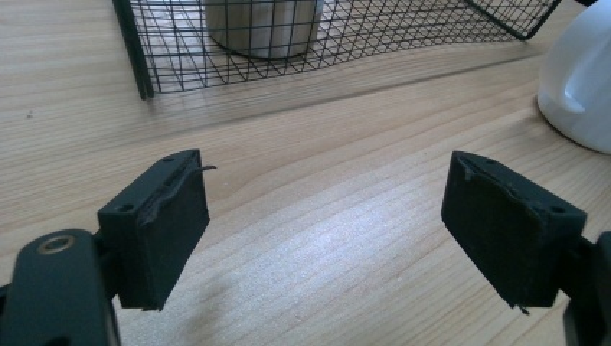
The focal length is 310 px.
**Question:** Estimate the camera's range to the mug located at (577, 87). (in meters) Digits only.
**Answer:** 0.193

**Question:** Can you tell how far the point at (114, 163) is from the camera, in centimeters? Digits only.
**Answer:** 15.3

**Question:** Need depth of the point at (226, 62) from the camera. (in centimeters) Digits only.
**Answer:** 21.6

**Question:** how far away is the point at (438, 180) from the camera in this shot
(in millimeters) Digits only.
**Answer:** 180

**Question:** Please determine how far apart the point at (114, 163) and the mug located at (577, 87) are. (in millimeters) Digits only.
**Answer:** 271

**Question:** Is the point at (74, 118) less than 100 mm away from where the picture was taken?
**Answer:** no

